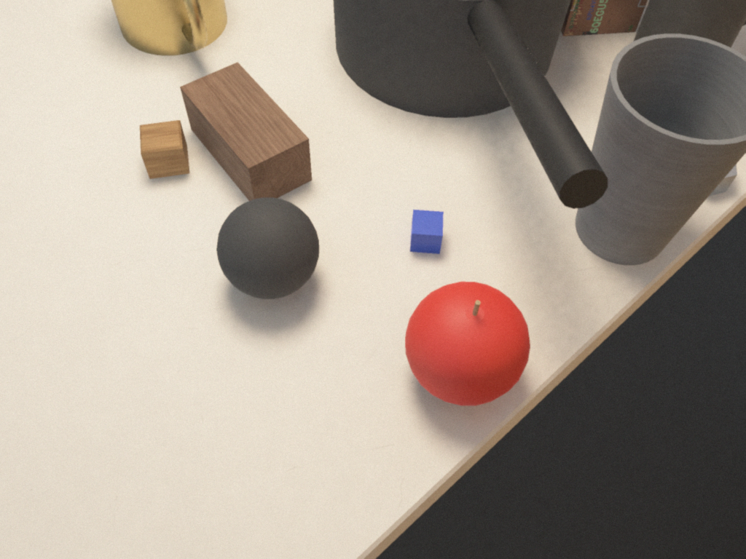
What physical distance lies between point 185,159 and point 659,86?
286mm

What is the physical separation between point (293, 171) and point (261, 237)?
0.292ft

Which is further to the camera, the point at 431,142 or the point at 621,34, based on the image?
the point at 621,34

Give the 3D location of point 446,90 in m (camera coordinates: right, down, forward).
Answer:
(0.050, -0.127, 0.474)

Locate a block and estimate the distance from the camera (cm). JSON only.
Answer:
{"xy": [248, 133], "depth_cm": 43.1}

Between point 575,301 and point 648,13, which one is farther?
point 648,13

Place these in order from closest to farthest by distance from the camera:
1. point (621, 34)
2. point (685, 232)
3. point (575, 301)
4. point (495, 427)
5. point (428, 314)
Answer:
1. point (428, 314)
2. point (495, 427)
3. point (575, 301)
4. point (685, 232)
5. point (621, 34)

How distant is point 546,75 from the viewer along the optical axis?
20.57 inches

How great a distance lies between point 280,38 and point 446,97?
0.482ft

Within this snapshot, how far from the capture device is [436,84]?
0.470 metres

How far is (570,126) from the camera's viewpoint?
0.325 m

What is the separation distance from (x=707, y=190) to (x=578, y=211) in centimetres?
8.5

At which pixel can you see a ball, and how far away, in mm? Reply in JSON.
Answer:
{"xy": [267, 248], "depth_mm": 366}

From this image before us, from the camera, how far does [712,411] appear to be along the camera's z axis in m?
1.235

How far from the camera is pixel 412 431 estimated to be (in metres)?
0.366

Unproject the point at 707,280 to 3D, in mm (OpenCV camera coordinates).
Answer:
(657, 2, 1389)

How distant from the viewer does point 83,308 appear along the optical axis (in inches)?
15.88

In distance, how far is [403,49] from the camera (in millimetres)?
455

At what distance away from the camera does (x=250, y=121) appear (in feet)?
1.431
